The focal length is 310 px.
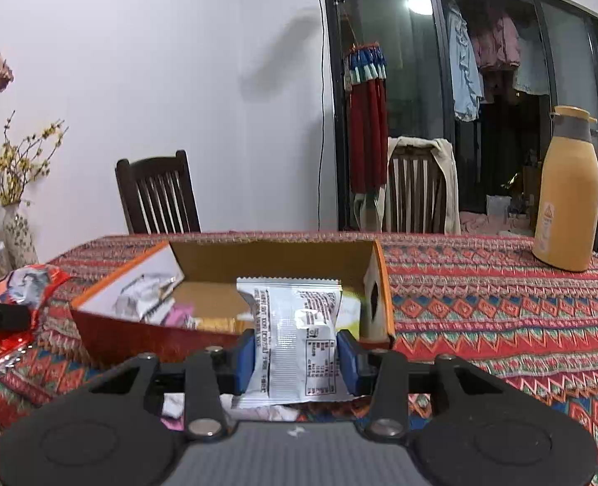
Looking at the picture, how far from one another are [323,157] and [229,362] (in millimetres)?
1911

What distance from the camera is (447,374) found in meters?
0.074

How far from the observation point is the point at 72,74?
0.629 metres

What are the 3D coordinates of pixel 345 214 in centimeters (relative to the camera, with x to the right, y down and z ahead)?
(29.1, -18.1, 192.6)

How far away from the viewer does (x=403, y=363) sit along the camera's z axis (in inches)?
3.27

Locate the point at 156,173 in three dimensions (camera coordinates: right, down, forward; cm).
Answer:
(-53.8, -26.9, 106.8)

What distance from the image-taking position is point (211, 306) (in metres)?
0.403

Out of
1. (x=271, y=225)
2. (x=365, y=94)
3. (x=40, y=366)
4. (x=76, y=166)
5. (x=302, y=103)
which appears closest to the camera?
(x=40, y=366)

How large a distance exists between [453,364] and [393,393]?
0.026 meters

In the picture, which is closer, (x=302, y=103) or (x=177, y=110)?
(x=177, y=110)

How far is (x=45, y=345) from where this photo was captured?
0.299 metres

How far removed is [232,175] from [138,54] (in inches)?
37.91

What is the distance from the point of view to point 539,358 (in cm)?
23.6

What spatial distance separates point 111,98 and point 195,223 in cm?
65.9

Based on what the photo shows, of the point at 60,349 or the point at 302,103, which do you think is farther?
the point at 302,103

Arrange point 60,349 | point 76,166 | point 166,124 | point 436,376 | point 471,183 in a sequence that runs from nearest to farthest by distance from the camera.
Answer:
point 436,376 < point 60,349 < point 76,166 < point 166,124 < point 471,183

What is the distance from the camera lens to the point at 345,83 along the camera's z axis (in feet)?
4.641

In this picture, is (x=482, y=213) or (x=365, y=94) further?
(x=482, y=213)

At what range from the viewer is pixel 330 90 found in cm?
176.7

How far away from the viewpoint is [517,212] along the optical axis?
3041 millimetres

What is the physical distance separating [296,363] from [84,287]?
532 mm

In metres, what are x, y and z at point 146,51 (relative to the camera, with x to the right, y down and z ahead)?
(-0.592, -0.764, 0.933)

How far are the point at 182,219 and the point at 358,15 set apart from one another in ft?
5.714
